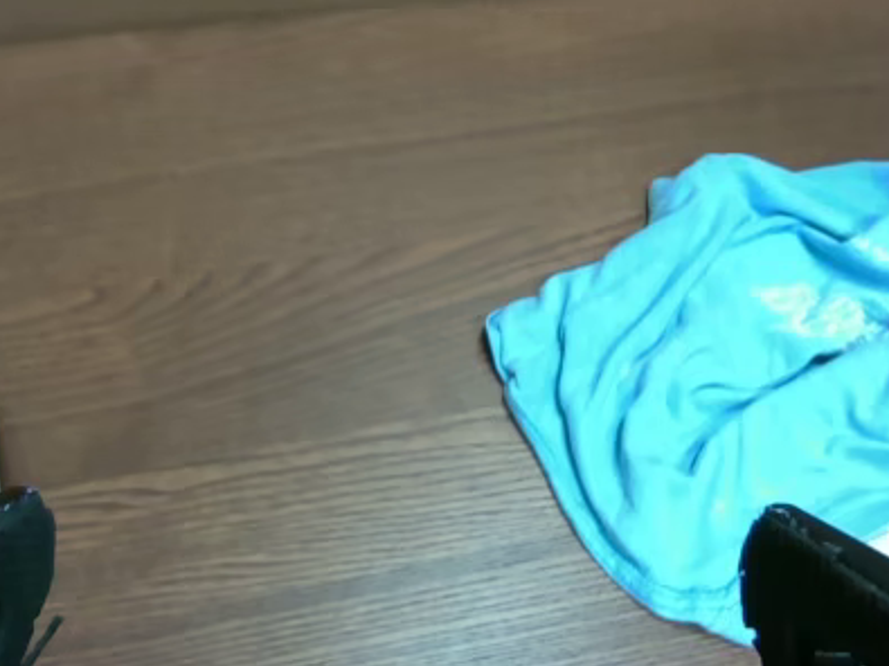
To grab the cloth at pixel (829, 347), do I steer left or right?
Right
Along the gripper's axis, how far is the cloth at pixel (829, 347) ahead of the jaws?
28.3 cm
